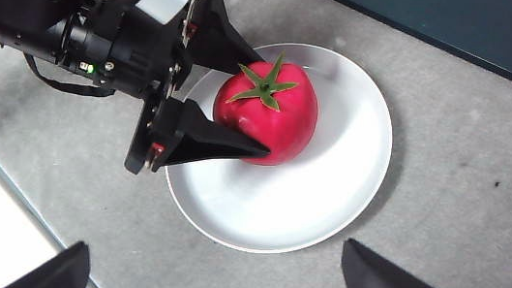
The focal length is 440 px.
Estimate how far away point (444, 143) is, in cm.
32.5
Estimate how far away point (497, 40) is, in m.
0.337
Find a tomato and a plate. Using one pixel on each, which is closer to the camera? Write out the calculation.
Tomato: pixel (268, 112), depth ≈ 30.3 cm
Plate: pixel (324, 190), depth ≈ 33.7 cm
Compare the depths: 30.3 < 33.7
Closer to the camera: tomato
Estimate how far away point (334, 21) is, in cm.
40.1
